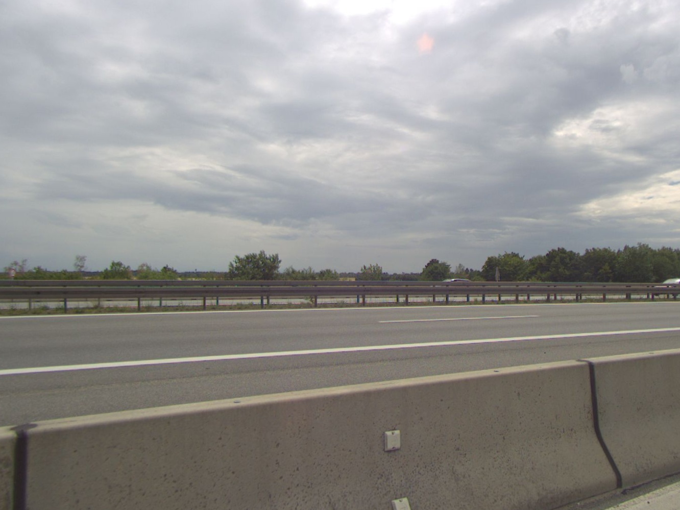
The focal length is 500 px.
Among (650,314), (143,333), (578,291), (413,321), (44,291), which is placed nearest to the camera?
(143,333)

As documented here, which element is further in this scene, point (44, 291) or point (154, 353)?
point (44, 291)

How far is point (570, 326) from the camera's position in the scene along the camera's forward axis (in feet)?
40.3

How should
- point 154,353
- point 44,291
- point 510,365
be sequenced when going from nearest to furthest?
1. point 510,365
2. point 154,353
3. point 44,291

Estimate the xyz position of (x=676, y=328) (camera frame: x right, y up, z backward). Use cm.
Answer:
(840, -175, -1221)

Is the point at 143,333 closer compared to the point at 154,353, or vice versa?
the point at 154,353

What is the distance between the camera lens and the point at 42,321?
460 inches

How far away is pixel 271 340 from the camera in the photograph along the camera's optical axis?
9510 millimetres

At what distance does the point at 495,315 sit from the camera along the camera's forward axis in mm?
14734

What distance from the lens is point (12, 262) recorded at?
4730 cm

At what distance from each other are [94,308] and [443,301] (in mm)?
11975

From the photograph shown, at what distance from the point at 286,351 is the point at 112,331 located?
415 centimetres

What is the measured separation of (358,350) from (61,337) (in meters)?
5.56

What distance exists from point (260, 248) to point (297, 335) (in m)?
43.4

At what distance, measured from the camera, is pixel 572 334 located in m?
10.8

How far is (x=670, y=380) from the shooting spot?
4076mm

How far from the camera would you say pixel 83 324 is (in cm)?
1143

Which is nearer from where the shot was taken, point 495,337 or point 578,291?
point 495,337

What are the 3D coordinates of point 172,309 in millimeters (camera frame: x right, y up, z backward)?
(-4851, -1523, -14815)

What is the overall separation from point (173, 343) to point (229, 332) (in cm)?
160

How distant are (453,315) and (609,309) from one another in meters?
6.74

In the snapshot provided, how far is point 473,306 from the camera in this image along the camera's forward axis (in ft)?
57.2

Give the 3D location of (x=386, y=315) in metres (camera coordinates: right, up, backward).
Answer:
(1.31, -1.64, -14.08)
